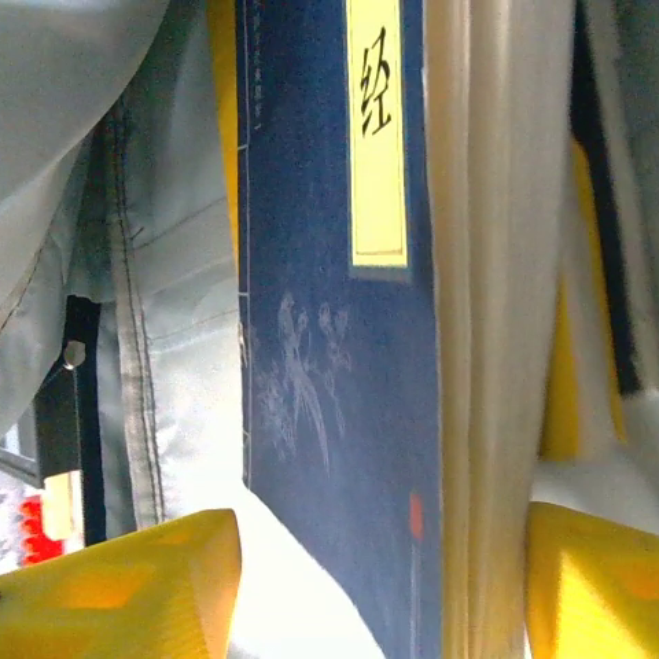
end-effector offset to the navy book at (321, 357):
1.2 cm left, 1.4 cm up, 3.8 cm forward
